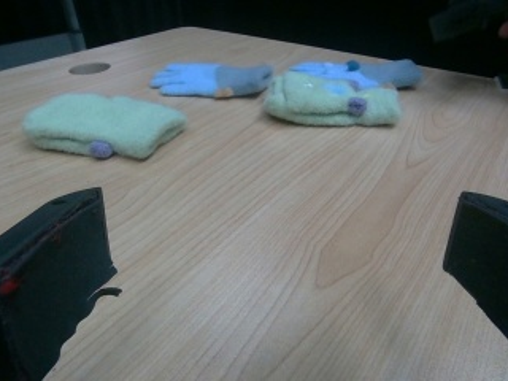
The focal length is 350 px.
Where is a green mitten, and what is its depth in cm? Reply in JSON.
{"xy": [91, 124], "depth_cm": 25.8}
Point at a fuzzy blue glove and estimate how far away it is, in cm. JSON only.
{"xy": [203, 80], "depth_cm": 35.9}
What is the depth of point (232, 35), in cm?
56.0
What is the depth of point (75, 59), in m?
0.466
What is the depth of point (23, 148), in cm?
26.7
